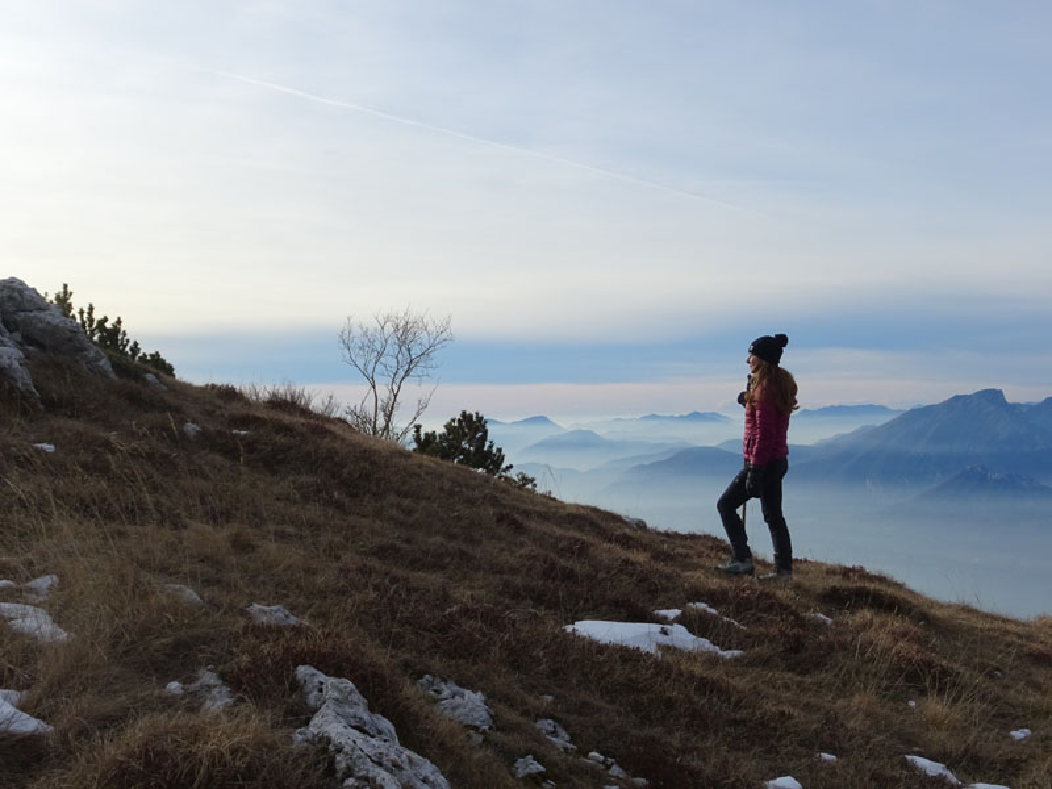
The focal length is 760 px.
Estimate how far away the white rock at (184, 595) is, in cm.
543.8
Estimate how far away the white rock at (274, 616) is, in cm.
546.1
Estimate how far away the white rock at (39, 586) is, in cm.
544.9
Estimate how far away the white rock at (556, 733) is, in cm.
510.9
